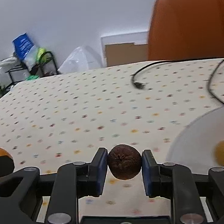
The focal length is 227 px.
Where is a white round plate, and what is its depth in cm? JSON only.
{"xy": [198, 130], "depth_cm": 22.9}
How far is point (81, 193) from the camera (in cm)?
9.4
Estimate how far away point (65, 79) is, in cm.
52.7
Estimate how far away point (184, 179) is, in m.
0.086
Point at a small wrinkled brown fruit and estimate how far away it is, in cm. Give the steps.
Location: (124, 161)
Endpoints: (124, 144), (124, 180)
Size in the image = 180 - 144 = 36 px
Real size: about 2.2 cm
Distance = focal length * real size / size in the image = 227 * 2.2 / 36 = 13.9 cm
